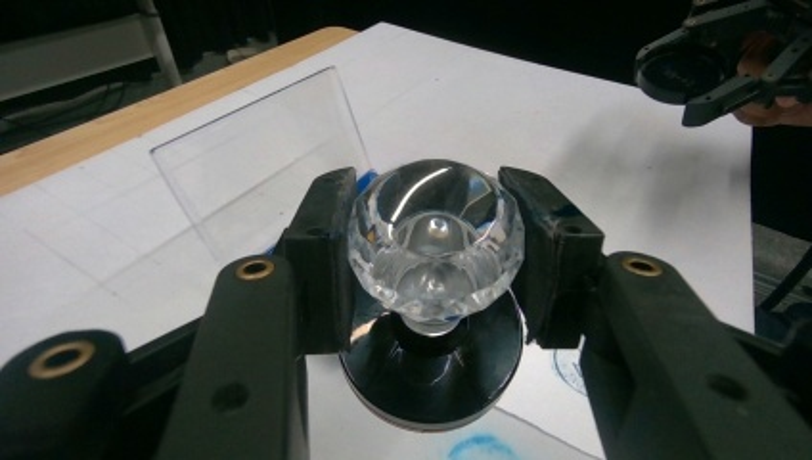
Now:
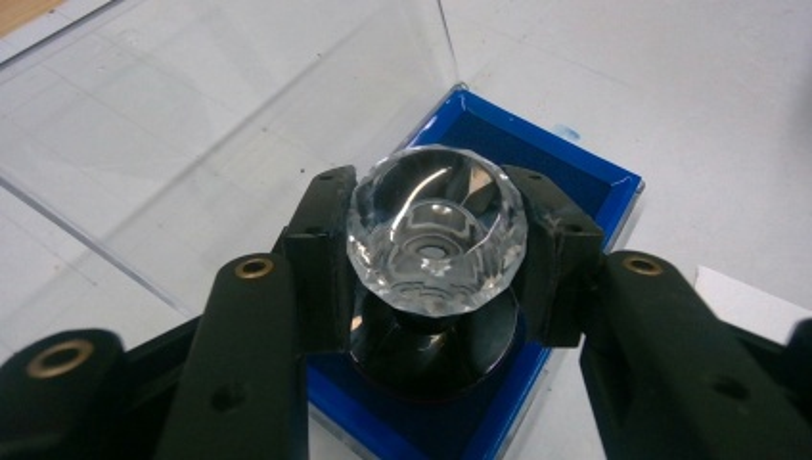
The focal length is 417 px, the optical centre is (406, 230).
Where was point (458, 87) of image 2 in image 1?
[370, 171]
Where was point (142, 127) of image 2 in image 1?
[189, 192]
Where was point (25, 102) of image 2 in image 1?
[122, 179]
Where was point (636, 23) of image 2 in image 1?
[483, 146]
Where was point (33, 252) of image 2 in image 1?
[123, 249]
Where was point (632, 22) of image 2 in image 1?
[481, 145]
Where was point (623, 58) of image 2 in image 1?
[473, 162]
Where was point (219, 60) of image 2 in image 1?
[237, 160]
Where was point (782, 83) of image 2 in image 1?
[560, 175]
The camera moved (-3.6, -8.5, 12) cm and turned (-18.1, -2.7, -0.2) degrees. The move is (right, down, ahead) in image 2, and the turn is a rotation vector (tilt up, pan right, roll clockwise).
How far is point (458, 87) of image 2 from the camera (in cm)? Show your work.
Same point in image 1: (370, 171)
Lens distortion: small
With the camera's turn undone = (370, 171) rotated by (18.1, 2.7, 0.2) degrees = (388, 26)
Shift in x = 388 - 458 = -70 px
Pixels from centre = 388 - 406 = -18 px
Depth = (focal length · move right - pixels from centre · move ahead) / shift = (417 · (-3.6) - (-18) · 12) / (-70) = (-1501.2 - (-216)) / (-70) = -1285.2 / (-70) = 18.4 cm
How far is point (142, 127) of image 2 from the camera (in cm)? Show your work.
Same point in image 1: (189, 192)
Lens distortion: small
With the camera's turn undone = (189, 192) rotated by (18.1, 2.7, 0.2) degrees = (197, 52)
Shift in y = 52 - 127 = -75 px
Pixels from centre = 52 - 230 = -178 px
Depth = (focal length · move down - pixels from centre · move ahead) / shift = (417 · (-8.5) - (-178) · 12) / (-75) = (-3544.5 - (-2136)) / (-75) = -1408.5 / (-75) = 18.8 cm
